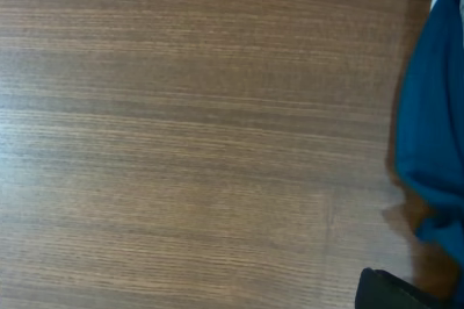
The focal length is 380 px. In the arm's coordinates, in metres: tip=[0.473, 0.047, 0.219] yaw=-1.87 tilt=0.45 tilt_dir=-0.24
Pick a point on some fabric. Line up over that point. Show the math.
Fabric: pixel (434, 158)
Spot straight below the gripper: (193, 195)
Offset right in the image ≈ 0.190 m
Offset up in the image ≈ 0.032 m
Image right, in the arm's axes = (cos(yaw), sin(yaw)) = (cos(-1.87), sin(-1.87)) = (-0.295, -0.956)
Image up, in the arm's axes = (-sin(yaw), cos(yaw)) = (0.956, -0.295)
Move = offset right × image right + offset up × image up = 0.190 × (-0.295, -0.956) + 0.032 × (0.956, -0.295) = (-0.025, -0.191) m
Target = tip + move = (0.473, 0.047) + (-0.025, -0.191) = (0.448, -0.144) m
Length of the move = √((-0.025)² + (-0.191)²) = 0.193 m
Already lined up (within 0.02 m)? 0.193 ≥ 0.02, so no
